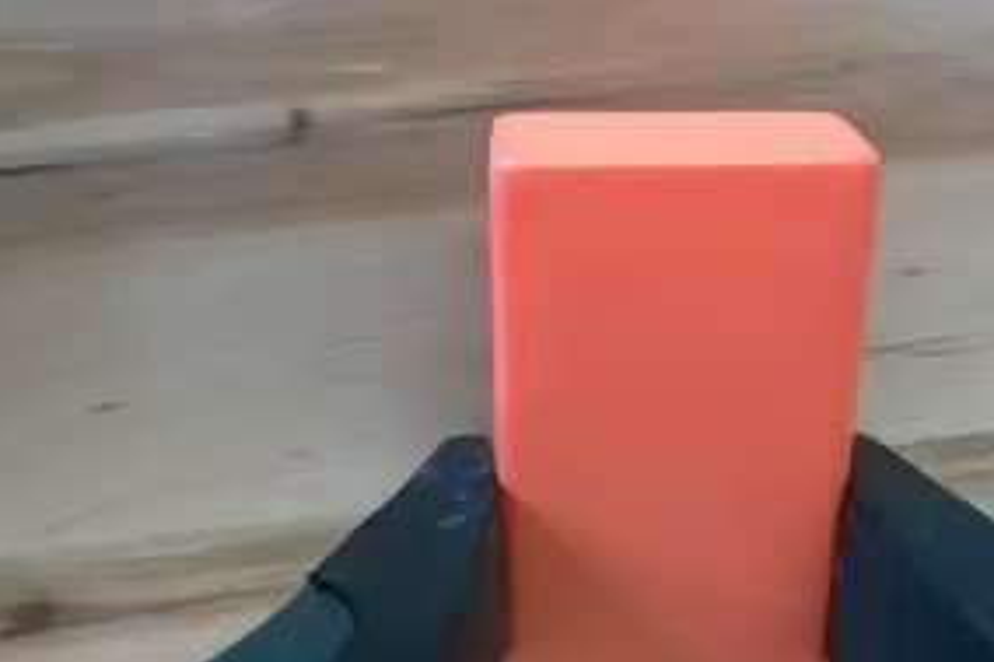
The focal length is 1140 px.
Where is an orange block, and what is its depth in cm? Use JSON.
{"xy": [684, 222], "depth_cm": 8.7}
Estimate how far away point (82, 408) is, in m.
0.110
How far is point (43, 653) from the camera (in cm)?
12.0
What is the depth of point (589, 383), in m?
0.093
